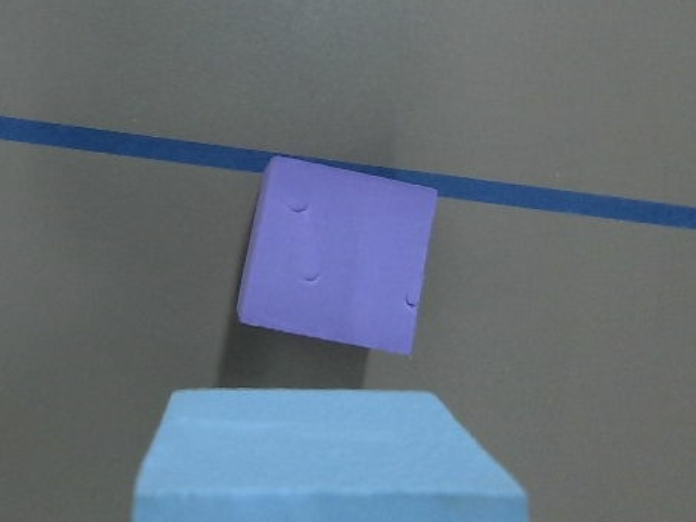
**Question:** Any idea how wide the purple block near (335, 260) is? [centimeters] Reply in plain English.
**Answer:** Somewhere near 6.2 centimeters.

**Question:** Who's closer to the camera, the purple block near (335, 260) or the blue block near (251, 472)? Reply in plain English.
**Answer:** The blue block.

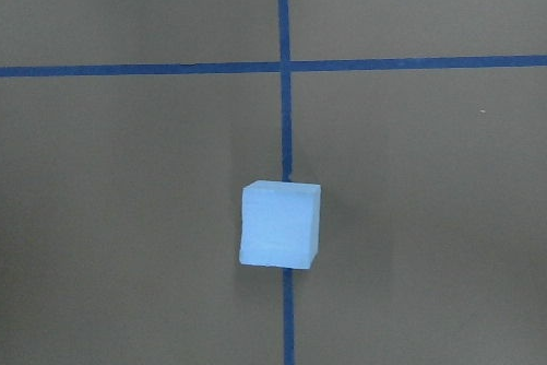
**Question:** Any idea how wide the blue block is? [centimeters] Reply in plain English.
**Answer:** Somewhere near 6.2 centimeters.

